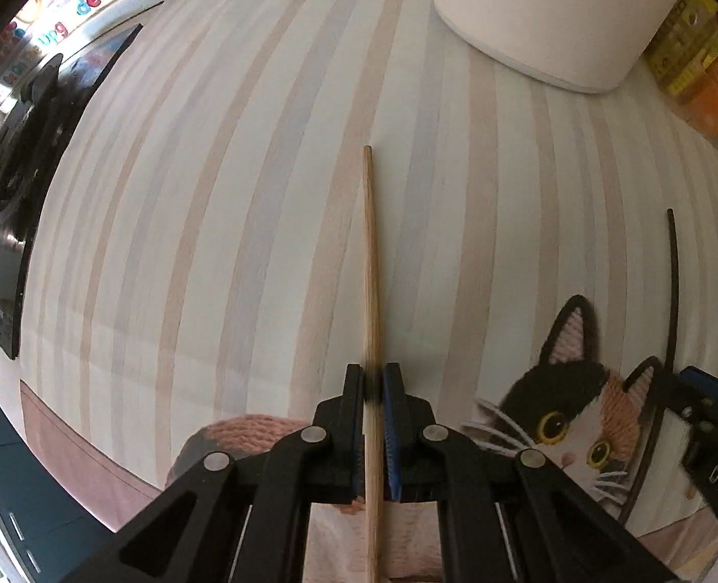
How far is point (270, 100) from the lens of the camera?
0.147m

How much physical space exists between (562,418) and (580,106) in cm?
17.8

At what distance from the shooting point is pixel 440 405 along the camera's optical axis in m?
0.119

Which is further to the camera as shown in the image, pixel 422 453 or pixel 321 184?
pixel 321 184

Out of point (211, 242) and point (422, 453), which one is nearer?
point (422, 453)

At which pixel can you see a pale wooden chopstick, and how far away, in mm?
[371,271], 127 mm

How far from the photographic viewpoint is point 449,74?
139 millimetres

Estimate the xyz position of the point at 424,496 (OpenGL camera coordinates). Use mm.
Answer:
(15, -48, -61)

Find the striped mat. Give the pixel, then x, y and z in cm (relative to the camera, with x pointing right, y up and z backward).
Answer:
[189, 200], at (-9.0, 4.8, -14.4)

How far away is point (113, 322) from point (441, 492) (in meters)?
0.183

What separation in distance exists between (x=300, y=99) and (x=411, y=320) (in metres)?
0.129

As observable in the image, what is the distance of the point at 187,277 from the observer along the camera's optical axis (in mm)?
138

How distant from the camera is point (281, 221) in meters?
0.136

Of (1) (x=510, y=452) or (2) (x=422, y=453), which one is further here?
(1) (x=510, y=452)

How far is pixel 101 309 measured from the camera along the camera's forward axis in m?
0.143

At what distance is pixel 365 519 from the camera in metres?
0.115

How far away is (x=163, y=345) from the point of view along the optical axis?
0.135 meters

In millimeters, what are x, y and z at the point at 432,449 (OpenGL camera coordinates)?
(18, -39, -70)

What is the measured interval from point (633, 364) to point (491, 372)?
8.6cm
